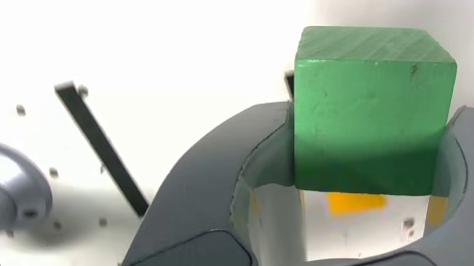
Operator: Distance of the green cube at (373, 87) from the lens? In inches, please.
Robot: ~3.8 inches
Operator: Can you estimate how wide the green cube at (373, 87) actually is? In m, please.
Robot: ~0.038 metres
